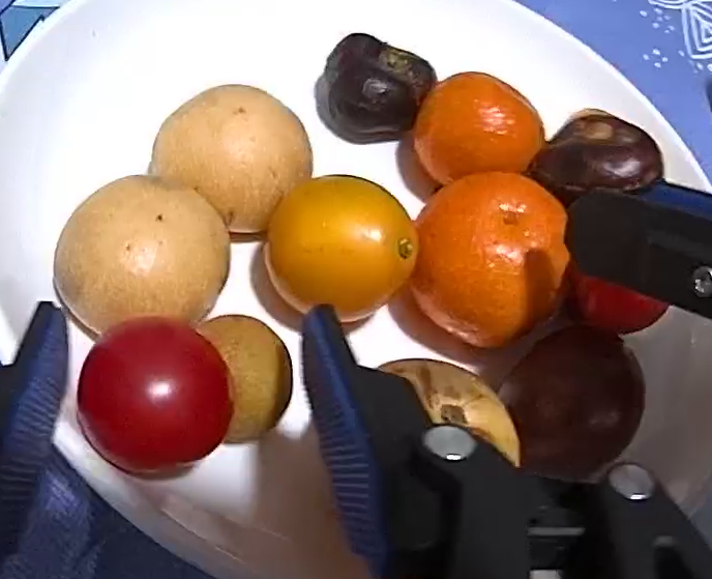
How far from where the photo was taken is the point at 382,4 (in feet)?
0.83

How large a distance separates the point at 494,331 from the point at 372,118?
0.09m

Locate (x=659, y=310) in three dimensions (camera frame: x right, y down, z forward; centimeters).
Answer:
(8.2, 0.9, 15.8)

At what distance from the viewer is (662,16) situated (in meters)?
0.39

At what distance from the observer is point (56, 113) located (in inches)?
6.66

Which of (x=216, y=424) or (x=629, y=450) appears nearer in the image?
(x=216, y=424)

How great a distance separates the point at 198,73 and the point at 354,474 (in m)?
0.17

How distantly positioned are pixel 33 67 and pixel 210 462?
125 mm

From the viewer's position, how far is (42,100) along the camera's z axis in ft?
0.54

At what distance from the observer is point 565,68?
0.849 feet

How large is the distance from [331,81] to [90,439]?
14.7 cm

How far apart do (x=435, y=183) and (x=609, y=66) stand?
0.353 feet

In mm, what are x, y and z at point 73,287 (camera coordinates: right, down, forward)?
(-64, 1, 136)

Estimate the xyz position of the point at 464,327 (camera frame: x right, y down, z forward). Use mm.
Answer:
(29, 11, 167)

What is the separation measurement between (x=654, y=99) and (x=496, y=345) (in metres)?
0.23

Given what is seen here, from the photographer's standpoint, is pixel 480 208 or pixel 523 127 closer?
pixel 480 208

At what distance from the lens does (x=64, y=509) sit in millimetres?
136

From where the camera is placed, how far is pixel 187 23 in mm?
216

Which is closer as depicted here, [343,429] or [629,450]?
[343,429]

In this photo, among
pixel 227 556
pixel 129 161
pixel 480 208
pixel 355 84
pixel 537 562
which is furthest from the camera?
pixel 355 84

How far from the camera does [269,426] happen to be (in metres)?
0.14

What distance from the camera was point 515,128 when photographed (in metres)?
0.19

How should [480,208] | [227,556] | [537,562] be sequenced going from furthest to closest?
[480,208]
[227,556]
[537,562]
